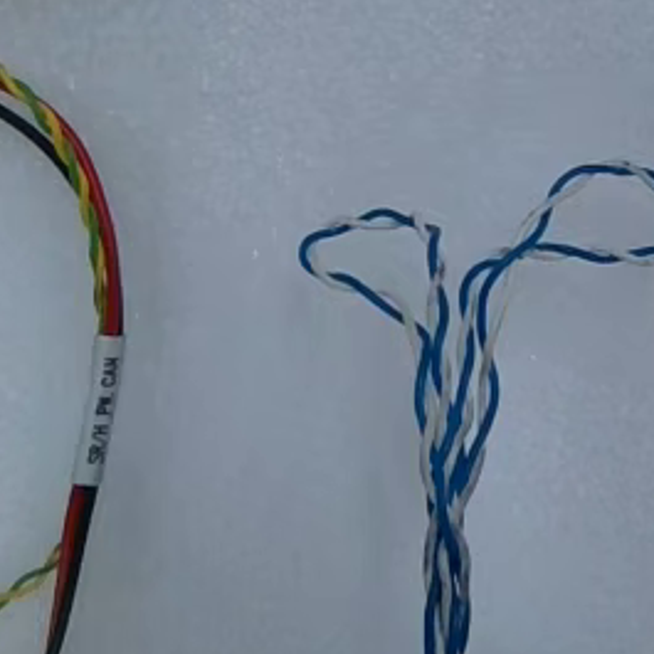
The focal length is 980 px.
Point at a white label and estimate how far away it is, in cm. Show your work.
Location: (109, 356)
Edges: (86, 487), (112, 338)
Apparent span = √((112 - 86)² + (487 - 338)²) = 151 px
Physical span ≈ 2.4 cm
Distance from the camera = focal length × physical span / apparent span = 980 × 2.4 / 151 = 15.6 cm
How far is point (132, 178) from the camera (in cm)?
15.4
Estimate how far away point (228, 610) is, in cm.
15.8
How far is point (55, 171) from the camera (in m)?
0.154
